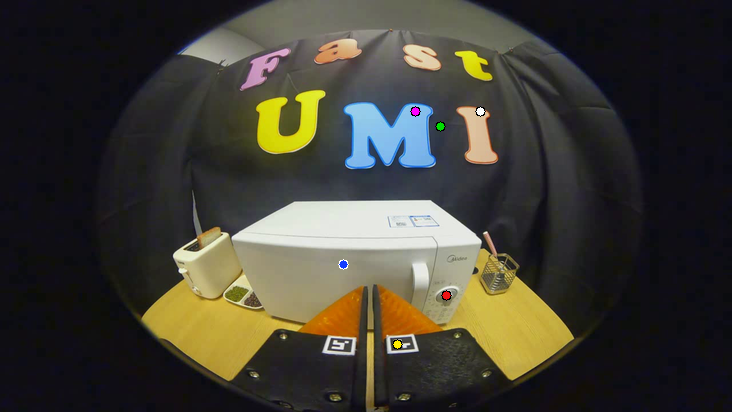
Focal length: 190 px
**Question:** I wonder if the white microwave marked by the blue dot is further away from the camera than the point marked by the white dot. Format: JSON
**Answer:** {"answer": false}

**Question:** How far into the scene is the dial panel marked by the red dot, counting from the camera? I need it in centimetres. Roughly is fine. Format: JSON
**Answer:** {"answer_cm": 26}

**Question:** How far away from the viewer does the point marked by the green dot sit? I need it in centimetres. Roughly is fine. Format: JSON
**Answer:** {"answer_cm": 63}

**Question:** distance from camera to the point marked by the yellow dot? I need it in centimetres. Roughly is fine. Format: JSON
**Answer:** {"answer_cm": 6}

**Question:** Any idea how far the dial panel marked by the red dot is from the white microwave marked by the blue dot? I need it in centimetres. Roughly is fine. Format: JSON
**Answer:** {"answer_cm": 18}

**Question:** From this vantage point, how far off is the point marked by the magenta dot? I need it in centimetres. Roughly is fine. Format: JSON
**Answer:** {"answer_cm": 62}

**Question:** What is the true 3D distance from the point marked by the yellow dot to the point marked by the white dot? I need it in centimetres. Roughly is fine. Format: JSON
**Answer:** {"answer_cm": 89}

